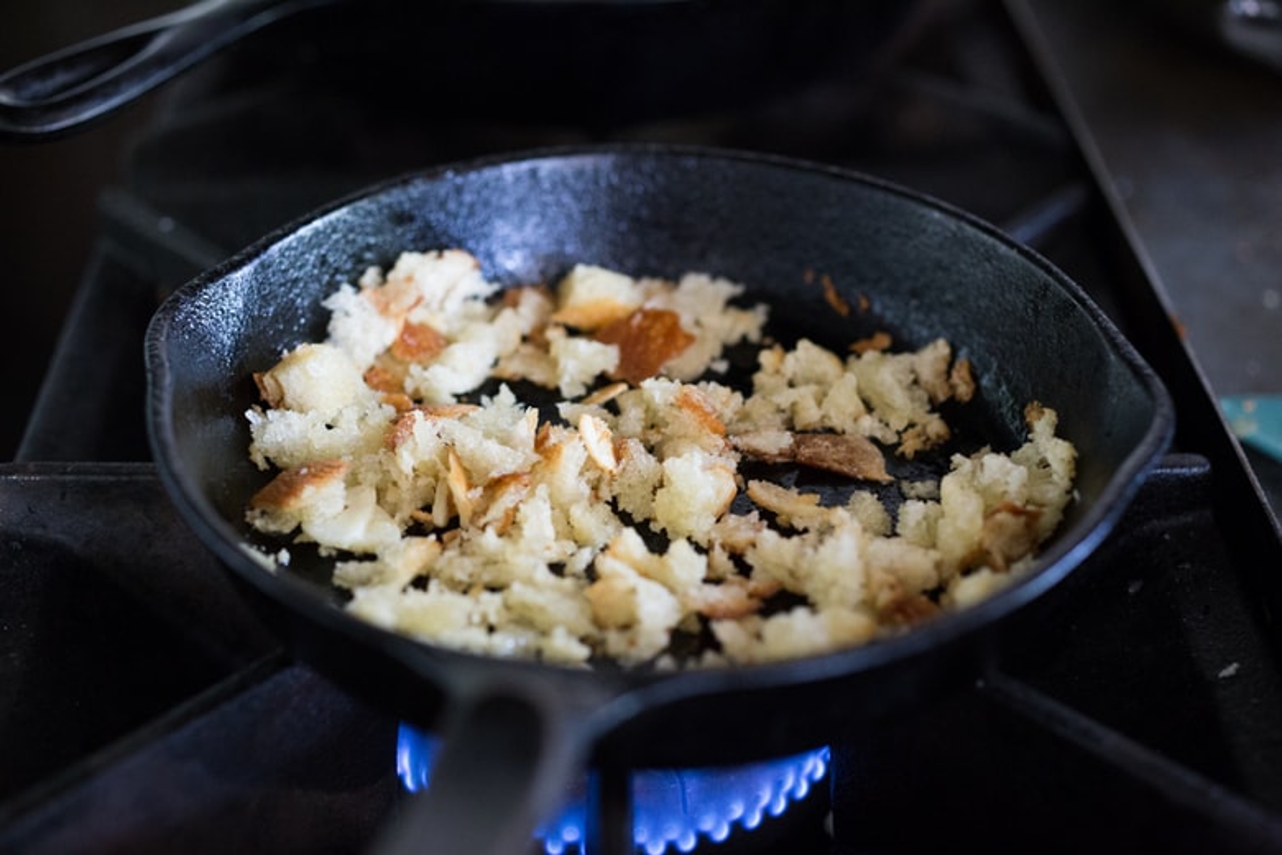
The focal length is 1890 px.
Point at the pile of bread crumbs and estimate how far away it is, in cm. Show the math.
Pixel: (628, 474)
Edge pixels: (253, 428), (1056, 520)
Size in pixels = sqrt((1056 - 253)^2 + (520 - 428)^2) = 808 px
Actual size: about 20.3 cm
Distance = focal length * actual size / size in pixels = 1890 * 20.3 / 808 = 47.5 cm
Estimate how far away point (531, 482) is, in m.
0.472
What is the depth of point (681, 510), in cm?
46.8
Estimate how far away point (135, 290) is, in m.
0.612
